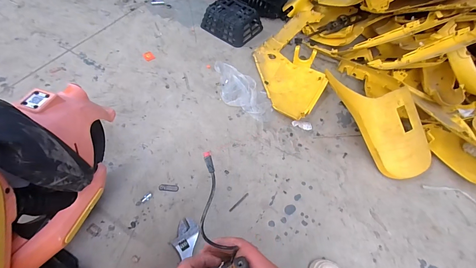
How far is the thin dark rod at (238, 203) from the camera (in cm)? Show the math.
Opposite edges: (229, 211), (248, 193)
Physical span ≈ 9.6 cm
Span in the image = √((248 - 229)² + (211 - 193)²) = 26 px
Focal length ≈ 240 px
Distance = focal length · physical span / span in the image = 240 · 9.6 / 26 = 88.6 cm
